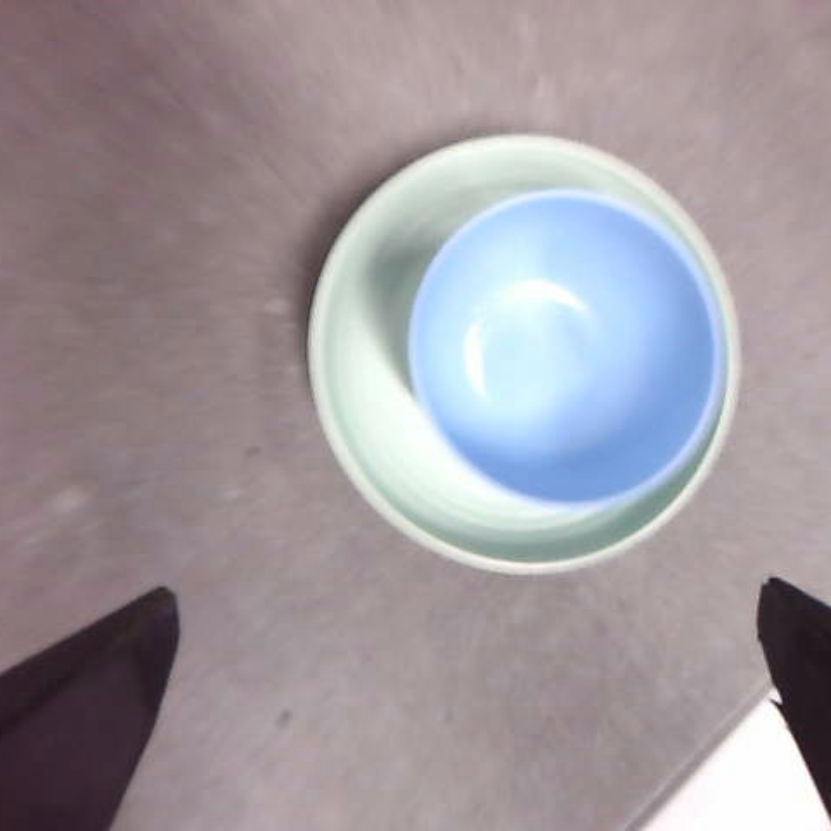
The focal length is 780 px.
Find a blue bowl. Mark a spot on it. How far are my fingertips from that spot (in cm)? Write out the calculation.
Where the fingertips would meet: pixel (477, 605), depth ≈ 12.3 cm
Blue bowl: pixel (568, 359), depth ≈ 39.4 cm
Forward = object depth - fingertip depth = 39.4 - 12.3 = 27.1 cm
Right of the fingertips ≈ 4.8 cm
Down from the fingertips ≈ -5.8 cm
Straight-line distance = √(forward² + right² + down²) = √(27.1² + 4.8² + (-5.8)²) = 28.1 cm
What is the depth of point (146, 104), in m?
0.373
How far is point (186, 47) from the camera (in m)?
0.377
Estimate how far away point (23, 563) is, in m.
0.349
